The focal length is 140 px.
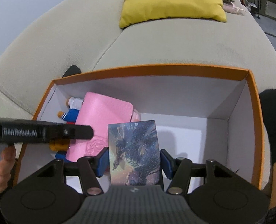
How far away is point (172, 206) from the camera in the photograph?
0.139 feet

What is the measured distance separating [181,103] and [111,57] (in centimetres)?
31.6

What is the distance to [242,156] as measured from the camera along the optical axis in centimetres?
10.5

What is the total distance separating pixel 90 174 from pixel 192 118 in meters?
0.186

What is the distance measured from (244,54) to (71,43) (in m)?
0.508

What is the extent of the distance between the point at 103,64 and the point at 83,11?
0.857 feet

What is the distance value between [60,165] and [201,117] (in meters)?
0.204

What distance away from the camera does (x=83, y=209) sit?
0.040 m

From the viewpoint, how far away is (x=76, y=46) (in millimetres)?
395

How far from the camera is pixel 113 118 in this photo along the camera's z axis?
193 mm

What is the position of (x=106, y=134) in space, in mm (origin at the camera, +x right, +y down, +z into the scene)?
(-43, 30, 183)

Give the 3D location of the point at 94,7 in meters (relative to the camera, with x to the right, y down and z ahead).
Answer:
(-0.177, -0.442, 0.431)

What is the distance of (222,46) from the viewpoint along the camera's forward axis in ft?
0.914

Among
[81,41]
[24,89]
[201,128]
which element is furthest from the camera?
[81,41]

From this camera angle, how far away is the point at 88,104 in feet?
0.606

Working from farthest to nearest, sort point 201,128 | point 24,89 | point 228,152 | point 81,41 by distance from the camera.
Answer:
point 81,41
point 24,89
point 201,128
point 228,152

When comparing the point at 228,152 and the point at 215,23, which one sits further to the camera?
the point at 215,23

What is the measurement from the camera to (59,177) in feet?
0.202

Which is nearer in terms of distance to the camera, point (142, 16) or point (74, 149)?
point (74, 149)

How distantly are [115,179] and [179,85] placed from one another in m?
0.125

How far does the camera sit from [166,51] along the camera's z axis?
32.9cm

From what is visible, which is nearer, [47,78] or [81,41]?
[47,78]

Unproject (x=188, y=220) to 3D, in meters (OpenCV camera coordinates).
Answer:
(0.018, 0.038, 0.035)
